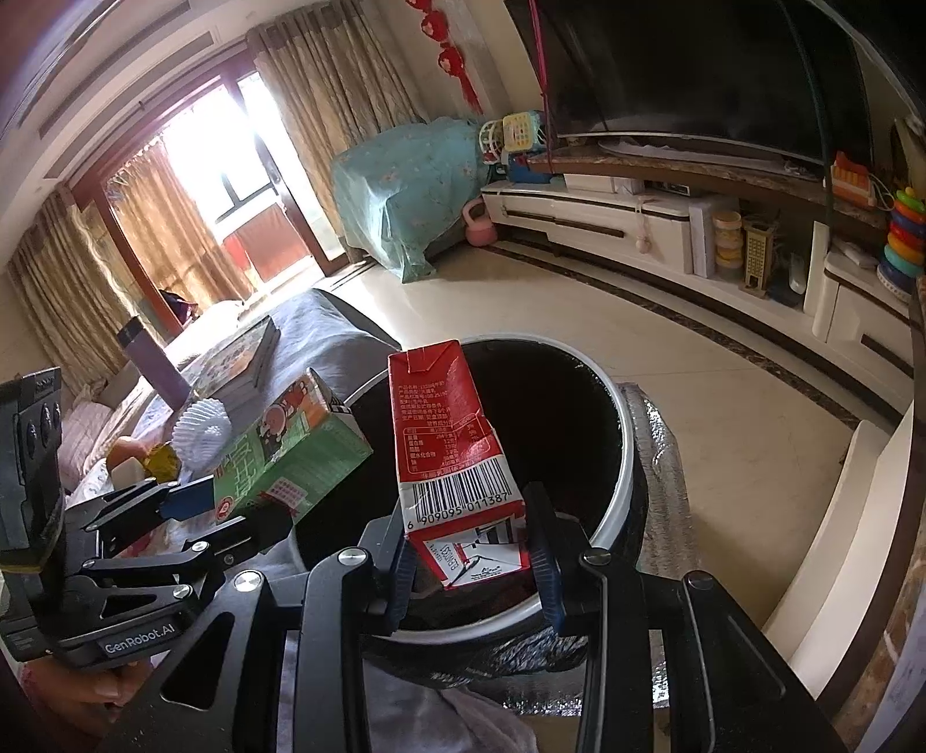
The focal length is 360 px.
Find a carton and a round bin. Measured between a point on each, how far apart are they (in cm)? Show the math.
Carton: pixel (461, 500), depth ~ 8.7 cm
Round bin: pixel (557, 414), depth ~ 20.9 cm
Offset across the image ~ 5.7 cm
Depth offset = 20.9 - 8.7 = 12.2 cm
Straight-line distance = sqrt(offset across the image**2 + depth offset**2) = sqrt(5.7**2 + 12.2**2) = 13.5 cm
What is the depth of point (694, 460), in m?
0.57
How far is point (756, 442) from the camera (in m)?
0.53
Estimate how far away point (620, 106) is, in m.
0.78
